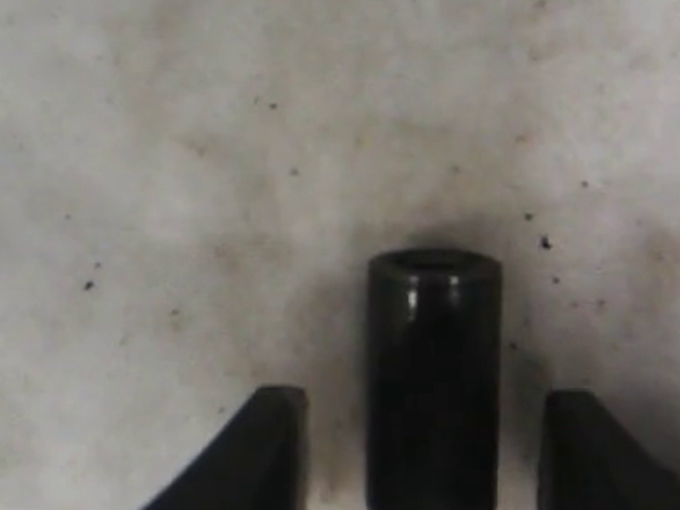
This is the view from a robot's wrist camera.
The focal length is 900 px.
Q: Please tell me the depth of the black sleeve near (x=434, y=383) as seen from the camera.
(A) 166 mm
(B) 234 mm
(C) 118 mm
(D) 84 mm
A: C
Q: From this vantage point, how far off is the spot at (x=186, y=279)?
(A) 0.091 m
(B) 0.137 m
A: B
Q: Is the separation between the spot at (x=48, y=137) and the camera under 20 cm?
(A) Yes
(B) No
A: A
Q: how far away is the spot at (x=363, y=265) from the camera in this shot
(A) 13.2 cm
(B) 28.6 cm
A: A
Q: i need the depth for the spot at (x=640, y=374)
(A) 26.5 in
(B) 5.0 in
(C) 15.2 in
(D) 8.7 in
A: B
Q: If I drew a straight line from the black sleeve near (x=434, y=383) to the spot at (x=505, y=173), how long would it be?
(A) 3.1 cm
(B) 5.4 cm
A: A
